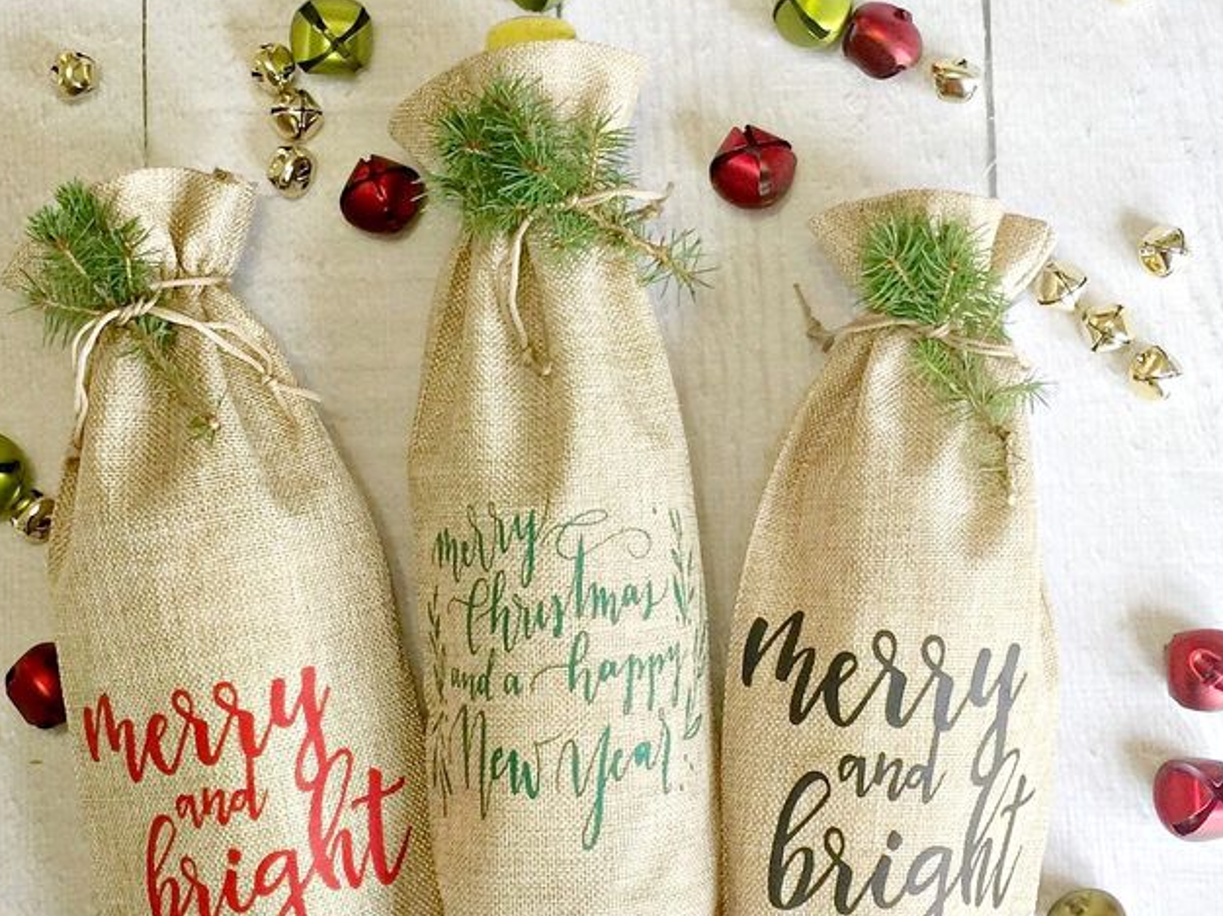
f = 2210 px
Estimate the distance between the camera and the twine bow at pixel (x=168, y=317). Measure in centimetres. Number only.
82.0
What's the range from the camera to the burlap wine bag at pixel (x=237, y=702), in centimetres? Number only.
80.4
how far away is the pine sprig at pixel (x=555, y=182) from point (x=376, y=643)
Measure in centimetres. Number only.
18.3
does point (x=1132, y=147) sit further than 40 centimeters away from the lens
yes
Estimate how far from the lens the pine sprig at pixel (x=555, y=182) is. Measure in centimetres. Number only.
79.7
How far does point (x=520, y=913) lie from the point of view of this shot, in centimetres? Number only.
78.2
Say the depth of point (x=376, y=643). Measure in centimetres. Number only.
83.1
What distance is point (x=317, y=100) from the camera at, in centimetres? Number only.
88.3
